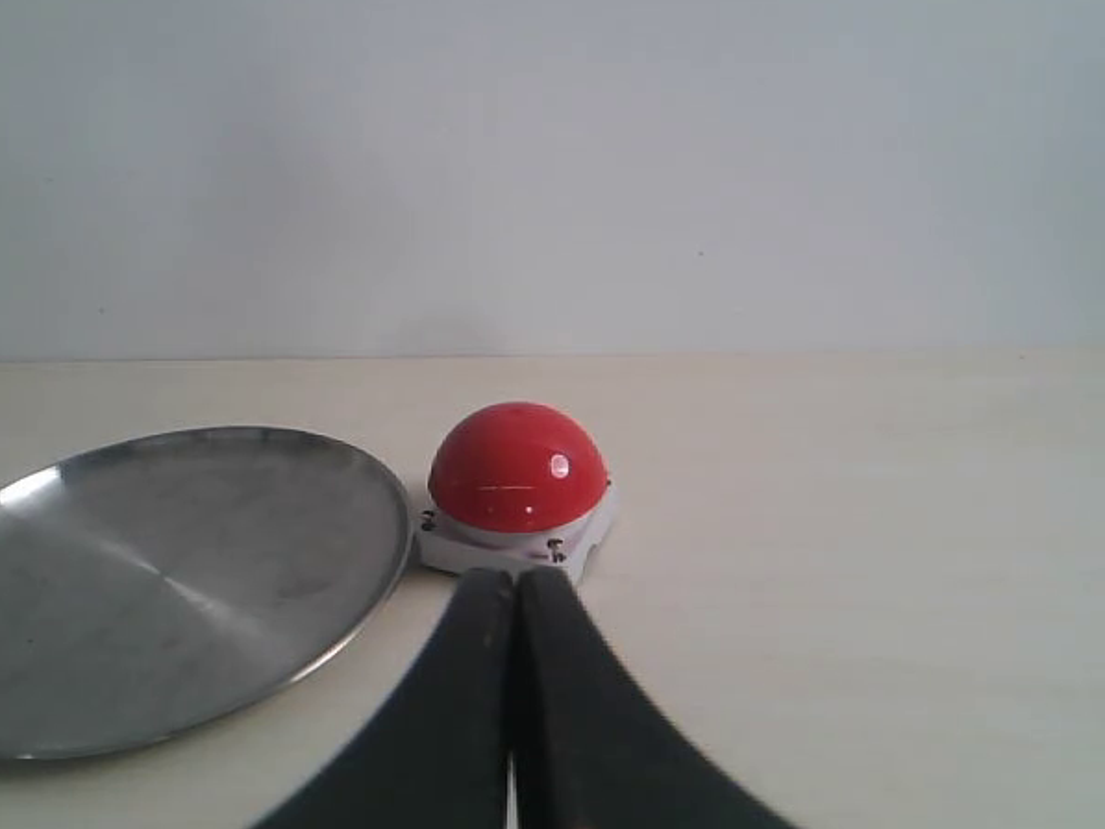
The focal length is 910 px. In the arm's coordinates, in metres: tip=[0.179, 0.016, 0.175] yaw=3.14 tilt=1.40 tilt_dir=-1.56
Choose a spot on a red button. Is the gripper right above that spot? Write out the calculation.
Red button: pixel (517, 467)
Where the gripper would land: below the image
Offset right in the image ~ -0.001 m
Offset up in the image ~ 0.281 m
Image right, in the arm's axes = (cos(yaw), sin(yaw)) = (cos(3.14), sin(3.14)) = (-1.000, 0.002)
Image up, in the arm's axes = (-sin(yaw), cos(yaw)) = (-0.002, -1.000)
Move = offset right * image right + offset up * image up = -0.001 * (-1.000, 0.002) + 0.281 * (-0.002, -1.000) = (0.000, -0.281) m
Goal = tip + move = (0.179, 0.016) + (0.000, -0.281) = (0.179, -0.265) m
Distance to move = sqrt(0.000**2 + (-0.281)**2) = 0.281 m
Lined up (within 0.02 m)? 0.281 >= 0.02, so no
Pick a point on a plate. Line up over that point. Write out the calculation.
Plate: pixel (337, 622)
Where the gripper would land: below the image
Offset right in the image ~ -0.090 m
Offset up in the image ~ 0.232 m
Image right, in the arm's axes = (cos(yaw), sin(yaw)) = (cos(3.14), sin(3.14)) = (-1.000, 0.002)
Image up, in the arm's axes = (-sin(yaw), cos(yaw)) = (-0.002, -1.000)
Move = offset right * image right + offset up * image up = -0.090 * (-1.000, 0.002) + 0.232 * (-0.002, -1.000) = (0.090, -0.232) m
Goal = tip + move = (0.179, 0.016) + (0.090, -0.232) = (0.269, -0.216) m
Distance to move = sqrt(0.090**2 + (-0.232)**2) = 0.249 m
Lined up already (within 0.02 m)? 0.249 >= 0.02, so no
